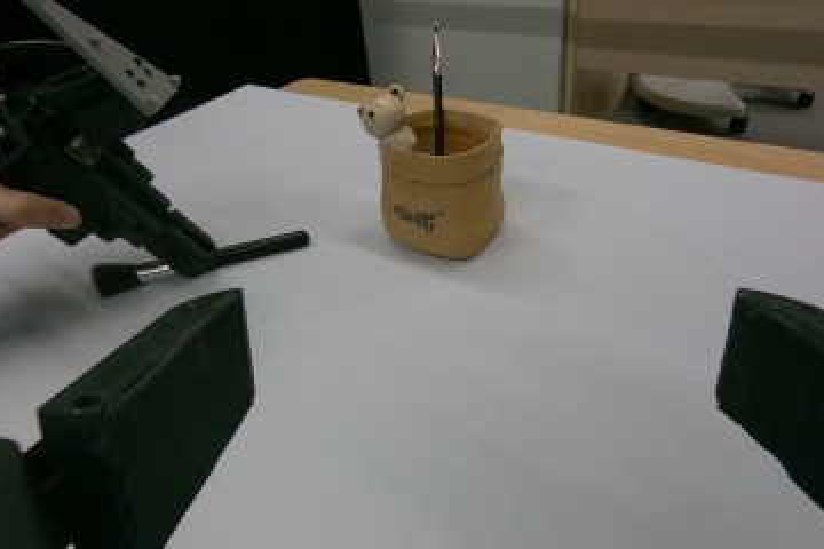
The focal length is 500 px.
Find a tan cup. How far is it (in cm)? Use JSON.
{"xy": [440, 188], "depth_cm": 29.6}
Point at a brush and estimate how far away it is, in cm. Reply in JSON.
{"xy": [117, 277], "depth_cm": 34.0}
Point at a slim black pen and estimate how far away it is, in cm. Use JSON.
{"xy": [438, 58], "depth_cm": 33.5}
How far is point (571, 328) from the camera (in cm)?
27.4
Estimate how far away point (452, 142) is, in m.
0.342
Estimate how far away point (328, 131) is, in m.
0.525
